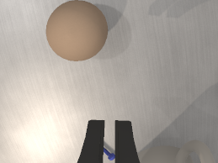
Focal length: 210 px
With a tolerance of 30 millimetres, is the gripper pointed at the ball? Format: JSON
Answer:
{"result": false}
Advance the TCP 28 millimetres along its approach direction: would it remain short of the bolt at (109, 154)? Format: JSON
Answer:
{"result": true}
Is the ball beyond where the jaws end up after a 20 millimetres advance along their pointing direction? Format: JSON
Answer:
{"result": true}
